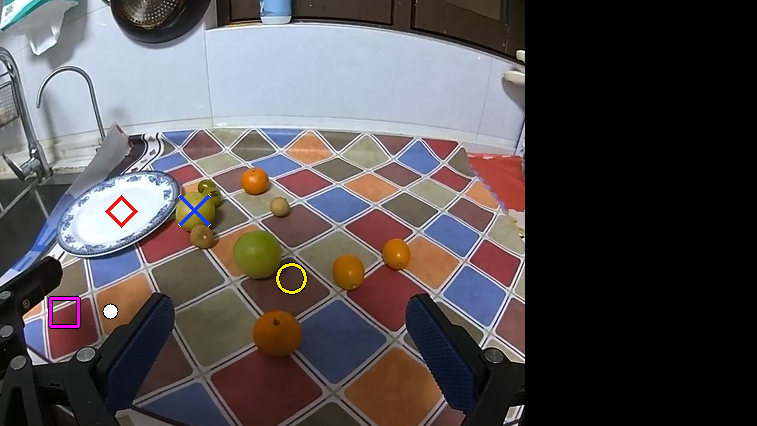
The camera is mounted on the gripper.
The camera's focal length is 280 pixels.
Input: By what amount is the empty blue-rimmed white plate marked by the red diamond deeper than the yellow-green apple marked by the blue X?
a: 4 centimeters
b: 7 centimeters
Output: b: 7 centimeters
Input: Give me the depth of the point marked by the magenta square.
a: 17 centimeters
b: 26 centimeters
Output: b: 26 centimeters
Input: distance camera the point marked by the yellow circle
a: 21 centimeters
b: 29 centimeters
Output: b: 29 centimeters
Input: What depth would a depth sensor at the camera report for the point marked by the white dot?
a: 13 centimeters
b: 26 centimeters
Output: b: 26 centimeters
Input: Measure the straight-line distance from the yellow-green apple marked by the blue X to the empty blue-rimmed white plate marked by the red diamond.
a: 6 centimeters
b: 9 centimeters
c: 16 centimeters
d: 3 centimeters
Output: c: 16 centimeters
